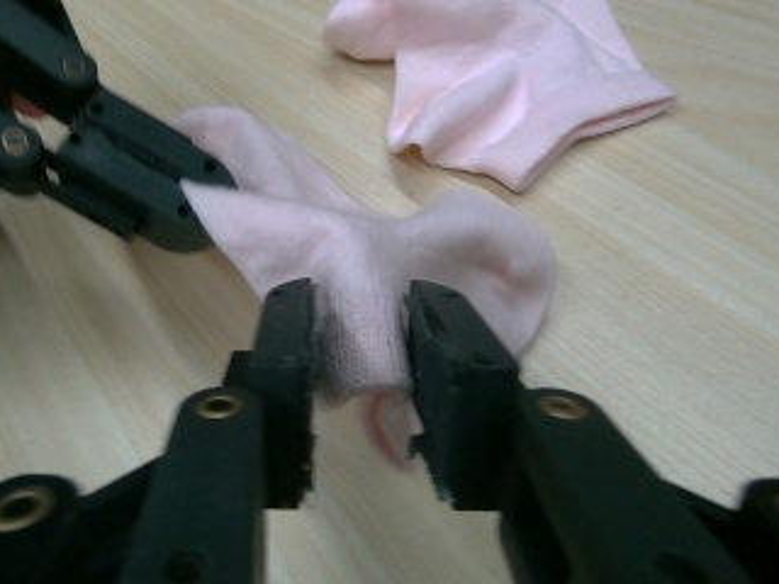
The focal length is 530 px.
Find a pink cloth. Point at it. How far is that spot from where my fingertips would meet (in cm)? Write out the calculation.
Where the fingertips would meet: at (357, 322), depth: about 11.2 cm
Pink cloth: at (522, 79), depth: about 18.0 cm
Forward = object depth - fingertip depth = 18.0 - 11.2 = 6.8 cm
Right of the fingertips: about 6.2 cm
Down from the fingertips: about -7.9 cm
Distance = sqrt(forward^2 + right^2 + down^2) = sqrt(6.8^2 + 6.2^2 + (-7.9)^2) = 12.1 cm
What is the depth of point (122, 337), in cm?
17.9
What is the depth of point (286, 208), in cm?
9.9
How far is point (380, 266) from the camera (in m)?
0.095
